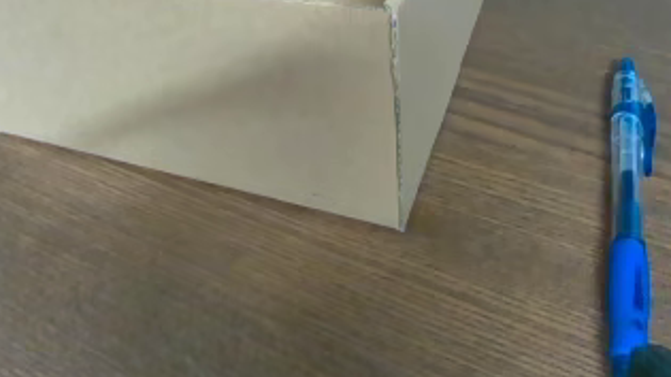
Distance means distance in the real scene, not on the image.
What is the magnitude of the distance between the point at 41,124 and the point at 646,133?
244 millimetres

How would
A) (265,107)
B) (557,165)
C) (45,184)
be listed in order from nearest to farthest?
1. (265,107)
2. (557,165)
3. (45,184)

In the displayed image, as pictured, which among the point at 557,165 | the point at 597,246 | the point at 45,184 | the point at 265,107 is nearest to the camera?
the point at 265,107

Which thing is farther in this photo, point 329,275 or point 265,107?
point 329,275

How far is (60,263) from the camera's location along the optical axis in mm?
264

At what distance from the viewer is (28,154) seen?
299 mm

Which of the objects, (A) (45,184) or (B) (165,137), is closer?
(B) (165,137)

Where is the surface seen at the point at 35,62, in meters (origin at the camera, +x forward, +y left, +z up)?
(0.251, 0.114, 0.047)

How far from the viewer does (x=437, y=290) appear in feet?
0.795

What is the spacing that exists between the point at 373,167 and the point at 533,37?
0.124 m

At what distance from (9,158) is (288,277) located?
144mm

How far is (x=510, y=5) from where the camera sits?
0.323 m

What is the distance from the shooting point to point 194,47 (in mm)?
213

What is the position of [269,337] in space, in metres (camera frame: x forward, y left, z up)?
(0.239, 0.023, -0.050)

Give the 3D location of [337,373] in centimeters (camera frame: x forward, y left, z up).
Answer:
(22.9, 0.0, -5.9)

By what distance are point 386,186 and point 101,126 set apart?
11.8cm

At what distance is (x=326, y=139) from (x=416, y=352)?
0.244 feet

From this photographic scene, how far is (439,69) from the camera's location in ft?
0.832

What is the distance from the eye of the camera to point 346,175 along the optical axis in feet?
0.798

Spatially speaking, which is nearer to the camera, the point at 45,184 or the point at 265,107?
the point at 265,107

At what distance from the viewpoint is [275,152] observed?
24.4cm

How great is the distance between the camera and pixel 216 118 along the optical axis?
239 millimetres

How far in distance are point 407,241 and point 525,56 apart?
10.6cm
